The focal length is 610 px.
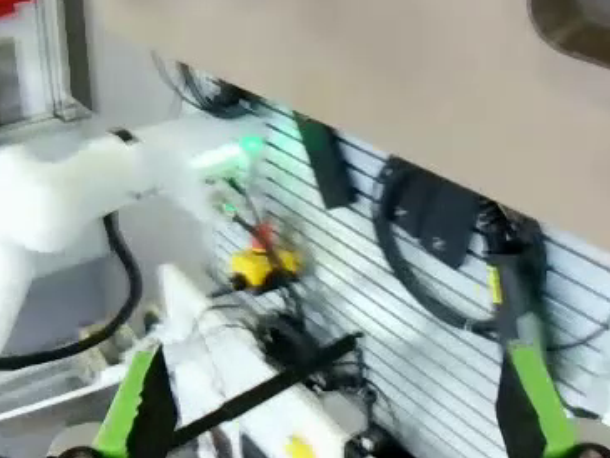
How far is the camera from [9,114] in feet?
12.980

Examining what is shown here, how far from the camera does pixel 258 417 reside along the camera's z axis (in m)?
1.144

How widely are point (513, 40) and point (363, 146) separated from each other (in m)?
0.392

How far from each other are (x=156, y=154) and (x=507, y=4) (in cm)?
65.2

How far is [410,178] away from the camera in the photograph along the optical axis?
0.679 meters

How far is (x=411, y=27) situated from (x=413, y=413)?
0.594m

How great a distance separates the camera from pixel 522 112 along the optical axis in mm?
385

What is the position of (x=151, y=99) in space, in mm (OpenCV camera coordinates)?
(-887, -734, 3350)

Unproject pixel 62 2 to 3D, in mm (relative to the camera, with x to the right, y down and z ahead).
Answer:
(-1667, -1516, 3709)

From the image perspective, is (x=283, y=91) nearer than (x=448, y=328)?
Yes

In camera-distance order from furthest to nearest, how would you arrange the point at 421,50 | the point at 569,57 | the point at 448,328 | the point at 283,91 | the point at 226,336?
the point at 226,336 > the point at 448,328 > the point at 283,91 > the point at 421,50 > the point at 569,57

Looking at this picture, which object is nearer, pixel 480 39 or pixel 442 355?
pixel 480 39

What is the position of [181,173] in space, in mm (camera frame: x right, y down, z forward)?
(-193, -86, 929)

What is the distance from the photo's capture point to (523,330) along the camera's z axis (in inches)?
22.52

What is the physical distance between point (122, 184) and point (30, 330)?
380.3cm

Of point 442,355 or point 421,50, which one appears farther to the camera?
point 442,355

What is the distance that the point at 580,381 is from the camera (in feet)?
1.904

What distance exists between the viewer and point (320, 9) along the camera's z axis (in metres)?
0.513

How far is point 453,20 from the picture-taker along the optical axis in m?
0.405

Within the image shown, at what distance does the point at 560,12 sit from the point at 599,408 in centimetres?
40.9

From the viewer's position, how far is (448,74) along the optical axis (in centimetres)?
42.5

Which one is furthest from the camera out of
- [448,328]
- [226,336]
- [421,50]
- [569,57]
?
[226,336]

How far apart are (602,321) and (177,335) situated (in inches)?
37.37
